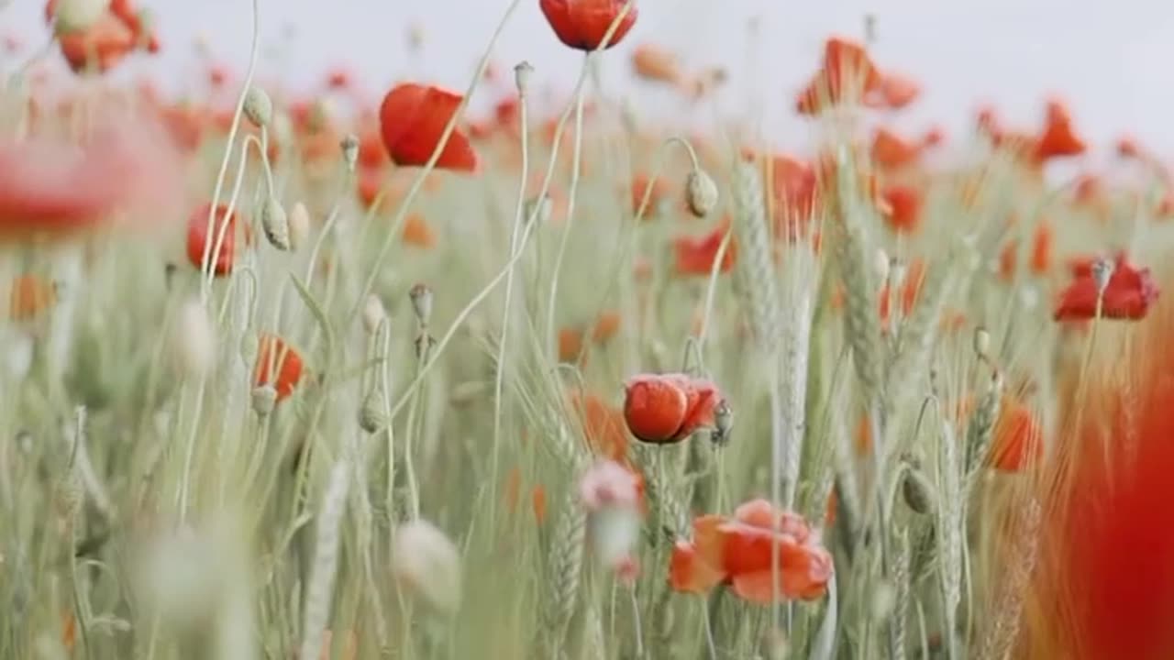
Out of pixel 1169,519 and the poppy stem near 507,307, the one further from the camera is the poppy stem near 507,307.
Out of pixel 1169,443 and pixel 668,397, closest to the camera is pixel 1169,443.
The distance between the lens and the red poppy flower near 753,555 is 1079 millimetres.
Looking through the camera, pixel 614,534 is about 968 millimetres away.
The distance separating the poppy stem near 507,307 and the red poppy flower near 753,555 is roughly 170 millimetres.
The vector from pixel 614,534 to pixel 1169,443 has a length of 239 millimetres.
